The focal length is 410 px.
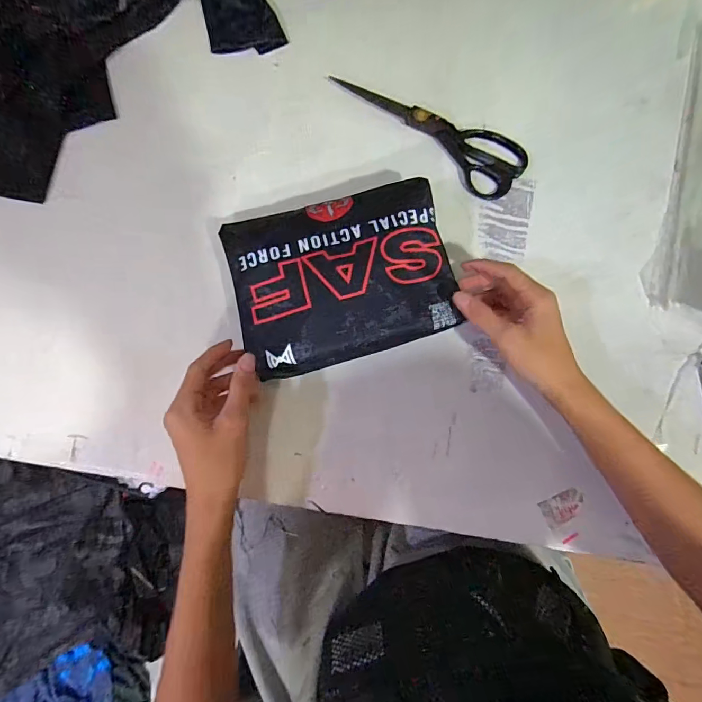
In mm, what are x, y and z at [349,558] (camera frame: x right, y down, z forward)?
(-1, 219, 428)

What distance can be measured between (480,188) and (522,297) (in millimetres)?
165

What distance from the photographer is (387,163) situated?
1.531 ft

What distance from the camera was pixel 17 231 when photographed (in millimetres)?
442

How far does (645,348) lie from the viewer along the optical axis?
16.73 inches

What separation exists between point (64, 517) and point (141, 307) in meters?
0.828

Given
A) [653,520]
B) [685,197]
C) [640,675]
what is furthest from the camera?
[685,197]

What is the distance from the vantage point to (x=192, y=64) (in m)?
0.487

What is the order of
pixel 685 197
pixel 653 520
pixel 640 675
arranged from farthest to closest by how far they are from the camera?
pixel 685 197, pixel 640 675, pixel 653 520

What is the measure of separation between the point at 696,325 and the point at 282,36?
57.3 cm

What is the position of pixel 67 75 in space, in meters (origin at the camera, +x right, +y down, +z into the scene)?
(-0.330, -0.321, 0.474)

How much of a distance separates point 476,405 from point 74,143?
53.6cm

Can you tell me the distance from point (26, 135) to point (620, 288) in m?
0.684

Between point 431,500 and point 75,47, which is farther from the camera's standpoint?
point 75,47

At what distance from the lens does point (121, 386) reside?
41.6cm

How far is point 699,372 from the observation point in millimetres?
416

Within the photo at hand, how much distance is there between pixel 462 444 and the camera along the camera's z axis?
411 millimetres

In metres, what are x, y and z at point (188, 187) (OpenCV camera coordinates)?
(-0.184, -0.185, 0.459)

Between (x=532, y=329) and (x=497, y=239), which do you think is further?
(x=497, y=239)

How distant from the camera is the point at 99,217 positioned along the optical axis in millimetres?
447

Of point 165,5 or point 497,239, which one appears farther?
point 165,5

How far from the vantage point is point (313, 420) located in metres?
0.414

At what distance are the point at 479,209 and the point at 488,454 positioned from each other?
267 mm
